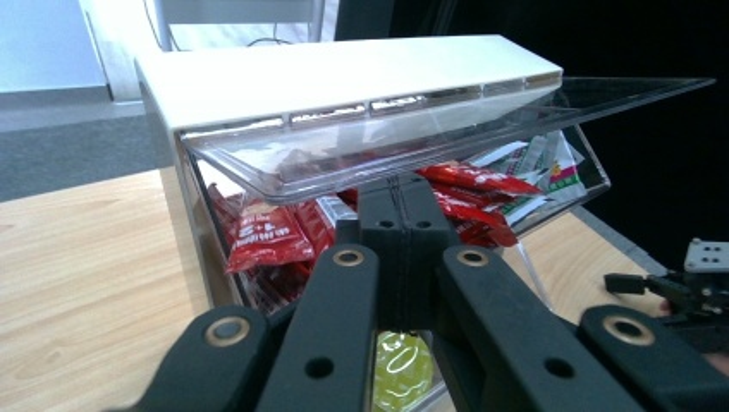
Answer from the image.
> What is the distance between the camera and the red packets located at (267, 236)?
About 127 millimetres
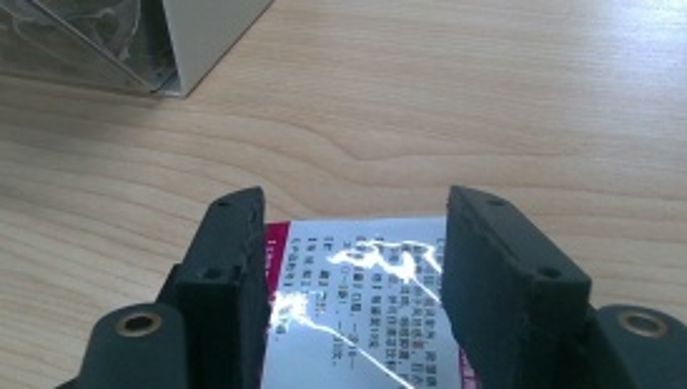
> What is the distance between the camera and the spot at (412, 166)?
About 175 millimetres
